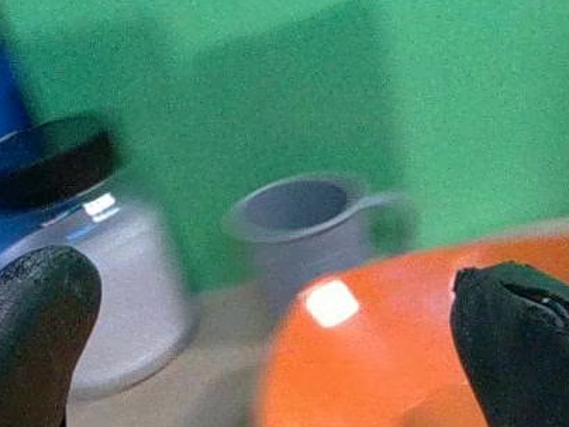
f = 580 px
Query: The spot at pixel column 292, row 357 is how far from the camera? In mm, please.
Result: Roughly 294 millimeters
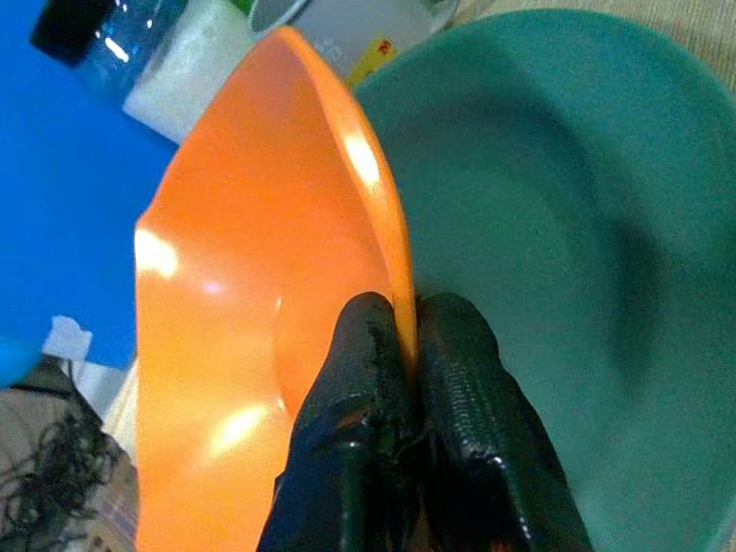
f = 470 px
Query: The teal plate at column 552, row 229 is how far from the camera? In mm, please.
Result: Roughly 145 millimeters
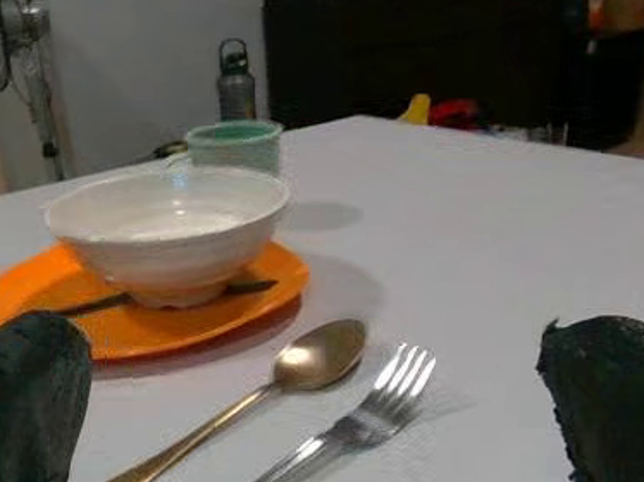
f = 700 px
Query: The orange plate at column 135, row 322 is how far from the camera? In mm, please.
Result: Roughly 438 millimeters
